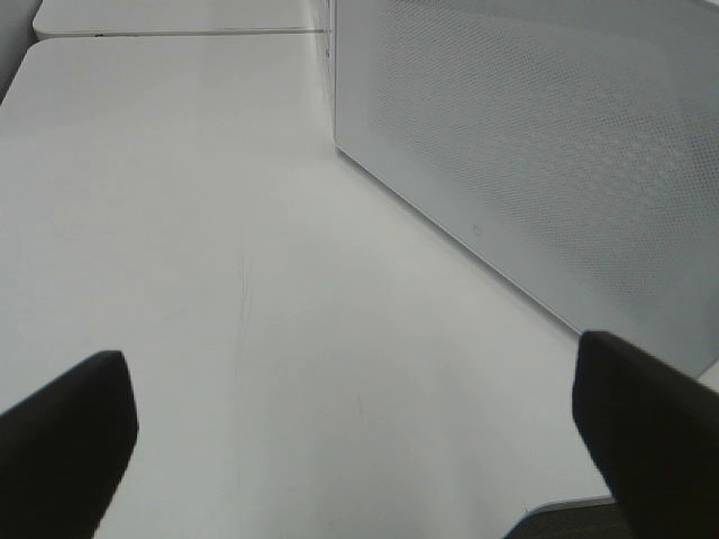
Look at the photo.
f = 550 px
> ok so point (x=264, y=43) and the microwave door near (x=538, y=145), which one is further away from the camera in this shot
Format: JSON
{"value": "point (x=264, y=43)"}
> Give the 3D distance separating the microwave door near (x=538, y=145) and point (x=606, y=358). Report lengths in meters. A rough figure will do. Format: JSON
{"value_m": 0.26}
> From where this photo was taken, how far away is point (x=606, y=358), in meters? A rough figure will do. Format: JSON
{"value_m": 0.11}
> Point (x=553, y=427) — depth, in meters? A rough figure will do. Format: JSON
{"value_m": 0.37}
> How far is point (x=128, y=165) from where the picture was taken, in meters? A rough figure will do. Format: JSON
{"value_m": 0.51}
